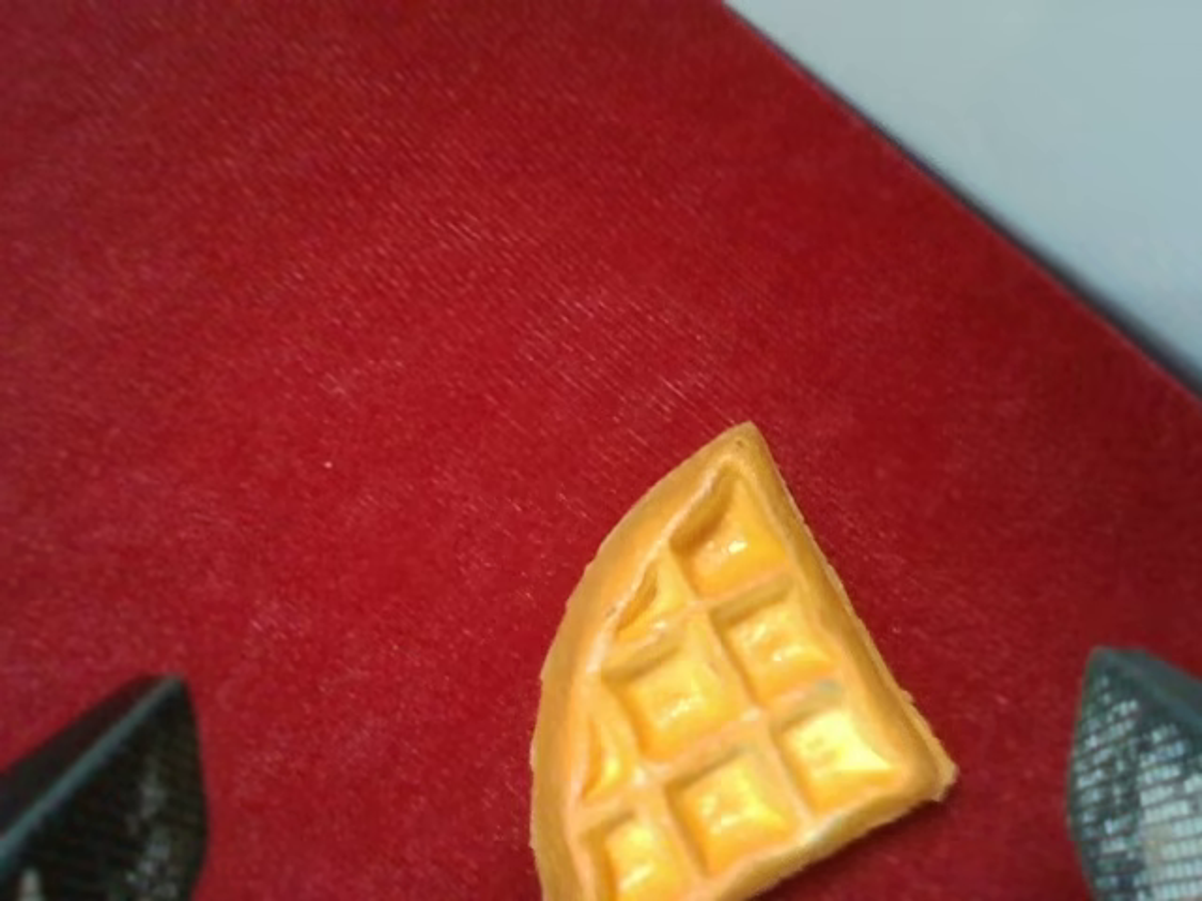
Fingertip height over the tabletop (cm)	12.6
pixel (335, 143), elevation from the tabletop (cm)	0.0
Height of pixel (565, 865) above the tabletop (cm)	3.0
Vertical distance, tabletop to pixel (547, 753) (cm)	2.5
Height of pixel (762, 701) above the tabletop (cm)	3.2
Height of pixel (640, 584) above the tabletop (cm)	3.5
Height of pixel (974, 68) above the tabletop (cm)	2.9
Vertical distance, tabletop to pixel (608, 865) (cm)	3.3
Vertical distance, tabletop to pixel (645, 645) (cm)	3.4
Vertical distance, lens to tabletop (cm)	24.8
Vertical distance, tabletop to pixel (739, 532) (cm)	3.2
